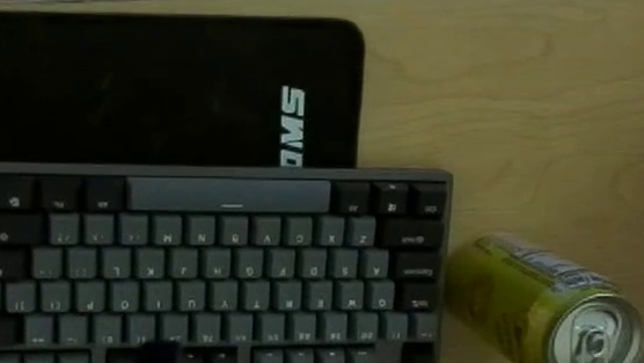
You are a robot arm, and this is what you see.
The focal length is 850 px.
the can at (538, 311) / the point at (93, 74) distance = 27.9 cm.
camera-to-point at (310, 144) distance = 52.4 cm.
3D distance between the point at (53, 161) and the point at (271, 30) = 14.8 cm.
camera range to the point at (261, 321) = 49.7 cm.
